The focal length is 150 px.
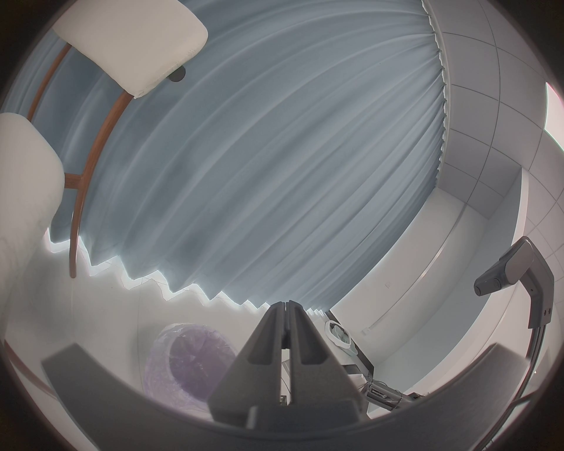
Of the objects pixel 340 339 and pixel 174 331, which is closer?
pixel 174 331

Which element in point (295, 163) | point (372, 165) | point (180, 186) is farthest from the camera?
point (372, 165)

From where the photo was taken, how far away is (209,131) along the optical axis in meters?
0.391

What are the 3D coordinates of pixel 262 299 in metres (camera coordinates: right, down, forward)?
(-0.142, 0.541, 1.046)

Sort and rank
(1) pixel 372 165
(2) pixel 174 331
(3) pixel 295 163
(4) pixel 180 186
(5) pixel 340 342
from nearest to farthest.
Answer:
1. (2) pixel 174 331
2. (4) pixel 180 186
3. (3) pixel 295 163
4. (1) pixel 372 165
5. (5) pixel 340 342

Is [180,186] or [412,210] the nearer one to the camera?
[180,186]

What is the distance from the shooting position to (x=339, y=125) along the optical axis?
52.5 centimetres

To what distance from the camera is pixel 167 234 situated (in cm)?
48.4

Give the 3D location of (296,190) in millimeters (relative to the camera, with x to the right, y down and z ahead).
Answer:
(65, -163, 685)

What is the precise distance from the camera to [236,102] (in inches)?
14.85

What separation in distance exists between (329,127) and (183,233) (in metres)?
0.725

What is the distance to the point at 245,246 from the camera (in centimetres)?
77.5

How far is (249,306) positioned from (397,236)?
187.9 cm

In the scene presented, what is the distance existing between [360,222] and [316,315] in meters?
1.306

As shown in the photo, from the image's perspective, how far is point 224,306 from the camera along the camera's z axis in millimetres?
870

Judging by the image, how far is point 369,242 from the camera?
1.245 m

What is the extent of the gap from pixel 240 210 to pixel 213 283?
1.619 feet

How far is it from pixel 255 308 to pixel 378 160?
4.345 ft

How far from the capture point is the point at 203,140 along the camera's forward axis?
15.59 inches

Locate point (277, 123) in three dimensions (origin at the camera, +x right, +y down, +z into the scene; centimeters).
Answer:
(-1.7, -36.2, 47.5)

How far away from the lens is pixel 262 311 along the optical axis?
1107 millimetres

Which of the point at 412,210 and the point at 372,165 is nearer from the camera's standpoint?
the point at 372,165

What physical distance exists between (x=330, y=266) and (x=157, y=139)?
1.273 m
